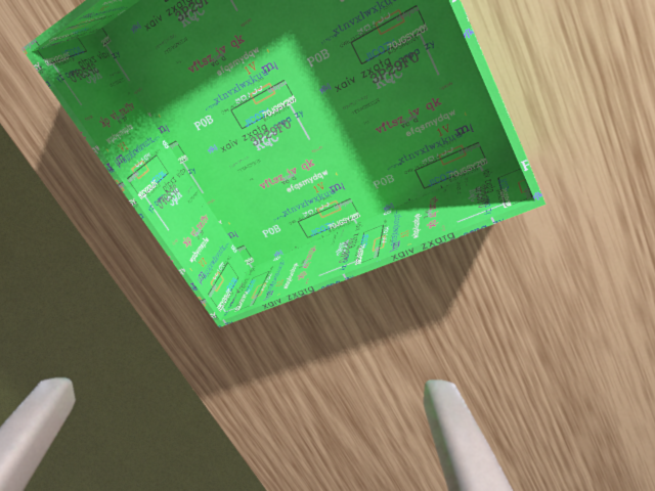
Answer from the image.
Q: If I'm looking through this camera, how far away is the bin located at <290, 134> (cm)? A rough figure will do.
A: 43
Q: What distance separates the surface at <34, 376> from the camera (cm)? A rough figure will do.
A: 165
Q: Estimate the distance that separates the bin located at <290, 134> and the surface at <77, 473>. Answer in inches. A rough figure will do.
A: 72
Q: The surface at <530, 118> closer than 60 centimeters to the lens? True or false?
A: True
